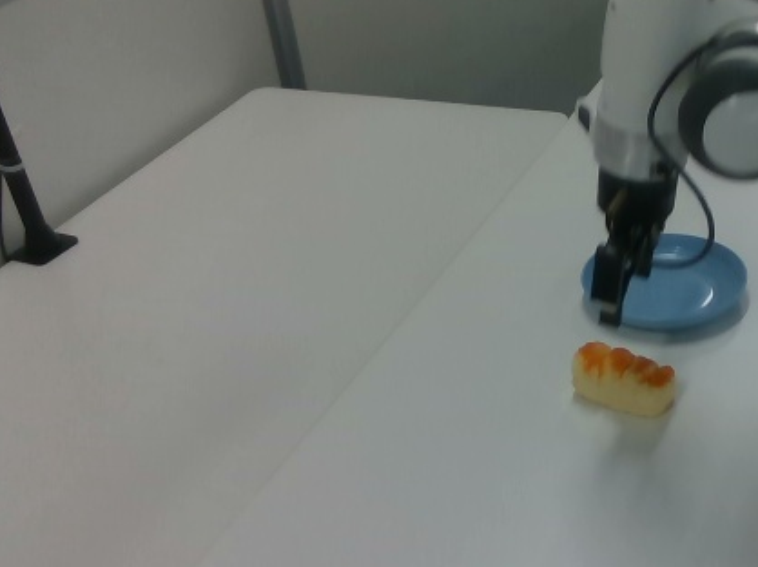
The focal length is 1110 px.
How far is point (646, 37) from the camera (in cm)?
89.4
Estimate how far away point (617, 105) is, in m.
0.948
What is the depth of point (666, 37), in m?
0.894
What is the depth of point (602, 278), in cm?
102.8
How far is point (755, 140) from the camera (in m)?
0.838
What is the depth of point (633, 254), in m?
1.051
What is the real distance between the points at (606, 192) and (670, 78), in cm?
13.4
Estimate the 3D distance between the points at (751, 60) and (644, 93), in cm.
11.7
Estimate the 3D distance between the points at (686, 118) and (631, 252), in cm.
20.7
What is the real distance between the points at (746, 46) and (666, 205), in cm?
19.7
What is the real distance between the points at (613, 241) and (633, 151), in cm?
9.8
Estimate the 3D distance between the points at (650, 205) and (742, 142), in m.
0.178
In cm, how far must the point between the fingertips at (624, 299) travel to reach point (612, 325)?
5.7
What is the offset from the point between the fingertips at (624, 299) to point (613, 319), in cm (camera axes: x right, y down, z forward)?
-1.4, 2.2, -5.1
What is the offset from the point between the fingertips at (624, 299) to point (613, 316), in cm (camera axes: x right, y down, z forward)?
-1.5, 1.9, -5.5
